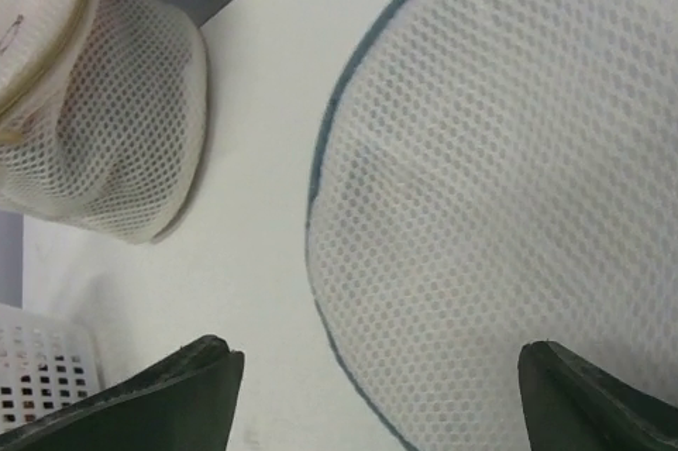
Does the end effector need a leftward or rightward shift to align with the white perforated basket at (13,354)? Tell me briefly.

Left for the white perforated basket at (13,354).

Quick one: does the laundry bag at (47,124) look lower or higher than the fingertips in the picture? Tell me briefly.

In the picture, the laundry bag at (47,124) appears higher than the fingertips.

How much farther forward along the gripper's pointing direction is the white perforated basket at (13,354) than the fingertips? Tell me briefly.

That'd be 15 cm.

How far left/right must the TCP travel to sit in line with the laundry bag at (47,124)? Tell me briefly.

18 cm to the left, more or less.

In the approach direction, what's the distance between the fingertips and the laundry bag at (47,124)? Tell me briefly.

Estimated 19 cm.

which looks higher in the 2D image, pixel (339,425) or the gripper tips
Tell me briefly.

In the 2D image, the gripper tips appear higher than pixel (339,425).

